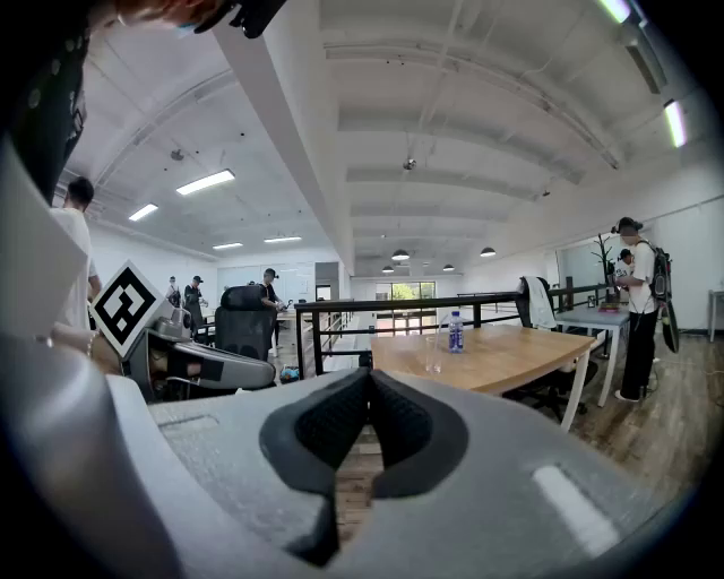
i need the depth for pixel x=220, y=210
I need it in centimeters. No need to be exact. 388cm
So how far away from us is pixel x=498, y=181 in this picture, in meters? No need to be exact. 3.37m
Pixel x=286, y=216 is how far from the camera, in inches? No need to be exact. 195in
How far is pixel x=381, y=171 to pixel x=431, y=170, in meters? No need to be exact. 1.15m
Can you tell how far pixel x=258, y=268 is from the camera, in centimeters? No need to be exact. 537cm
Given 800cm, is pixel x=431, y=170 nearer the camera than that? yes
